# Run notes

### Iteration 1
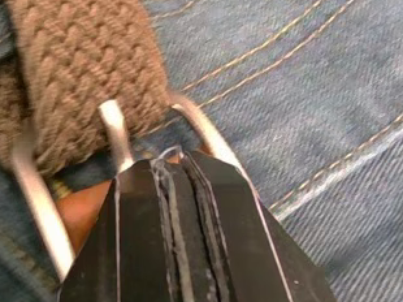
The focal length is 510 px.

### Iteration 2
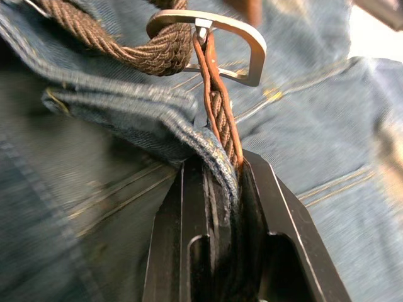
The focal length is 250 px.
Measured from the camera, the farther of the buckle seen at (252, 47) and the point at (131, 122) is the buckle seen at (252, 47).
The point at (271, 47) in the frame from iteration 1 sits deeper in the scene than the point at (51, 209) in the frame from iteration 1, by 39 mm.
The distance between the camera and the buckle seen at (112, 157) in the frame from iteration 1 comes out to 105 mm.
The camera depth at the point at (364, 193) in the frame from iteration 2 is 195 mm.
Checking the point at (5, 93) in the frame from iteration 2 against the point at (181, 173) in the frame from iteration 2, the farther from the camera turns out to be the point at (5, 93) in the frame from iteration 2.
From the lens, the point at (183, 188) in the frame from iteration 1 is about 79 mm away.
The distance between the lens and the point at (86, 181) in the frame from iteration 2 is 105 mm.
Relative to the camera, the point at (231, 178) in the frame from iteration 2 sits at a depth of 69 mm.
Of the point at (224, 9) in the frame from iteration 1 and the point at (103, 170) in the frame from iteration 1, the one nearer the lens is the point at (103, 170) in the frame from iteration 1.
